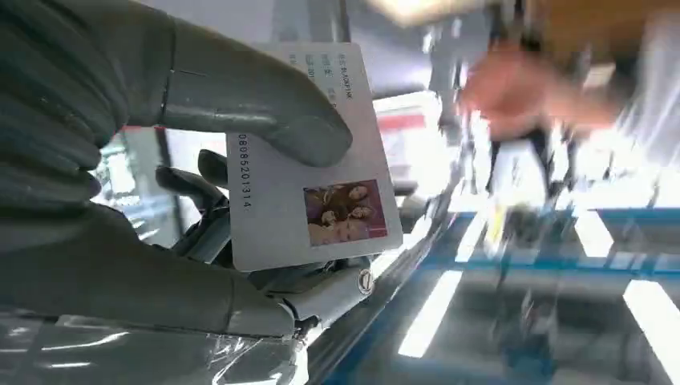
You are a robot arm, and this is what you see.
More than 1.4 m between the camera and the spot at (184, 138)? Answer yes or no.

yes

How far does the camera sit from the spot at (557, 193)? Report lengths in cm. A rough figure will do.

192 cm

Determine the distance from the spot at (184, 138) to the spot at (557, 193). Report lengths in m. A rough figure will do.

3.09 m

